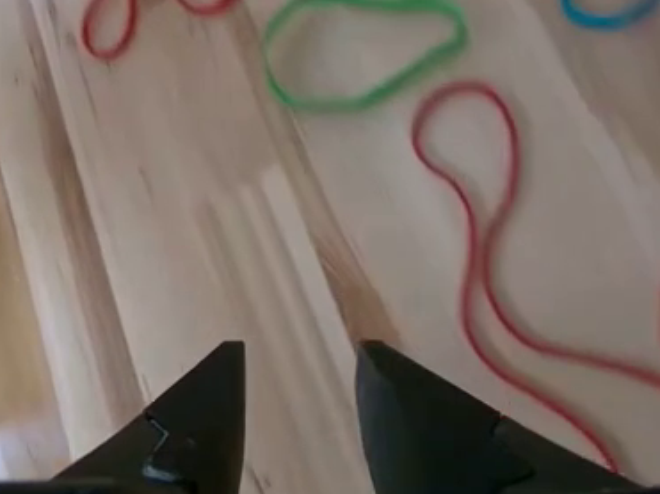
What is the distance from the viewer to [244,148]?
0.677 feet

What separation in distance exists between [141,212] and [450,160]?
0.117 meters

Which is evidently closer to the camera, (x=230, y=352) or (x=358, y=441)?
(x=230, y=352)

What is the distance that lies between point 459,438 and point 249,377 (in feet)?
0.427

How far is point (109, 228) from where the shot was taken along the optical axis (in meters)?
0.224

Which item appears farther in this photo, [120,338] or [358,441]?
[120,338]

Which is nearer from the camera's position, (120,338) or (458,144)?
(458,144)

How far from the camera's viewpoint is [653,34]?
167 mm

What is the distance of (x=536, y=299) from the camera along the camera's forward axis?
16.6 centimetres

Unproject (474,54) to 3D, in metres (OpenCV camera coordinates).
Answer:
(0.043, -0.058, 0.183)

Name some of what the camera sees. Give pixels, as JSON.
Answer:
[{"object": "green band", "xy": [362, 45]}]

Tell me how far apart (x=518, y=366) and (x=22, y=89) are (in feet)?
0.787

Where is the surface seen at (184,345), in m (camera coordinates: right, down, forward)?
(-0.053, 0.036, 0.203)

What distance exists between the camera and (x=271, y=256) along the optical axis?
7.72 inches

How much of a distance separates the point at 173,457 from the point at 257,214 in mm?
144

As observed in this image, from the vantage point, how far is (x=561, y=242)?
0.544ft

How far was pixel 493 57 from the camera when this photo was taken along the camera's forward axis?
0.181 metres

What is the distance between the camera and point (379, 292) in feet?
0.594
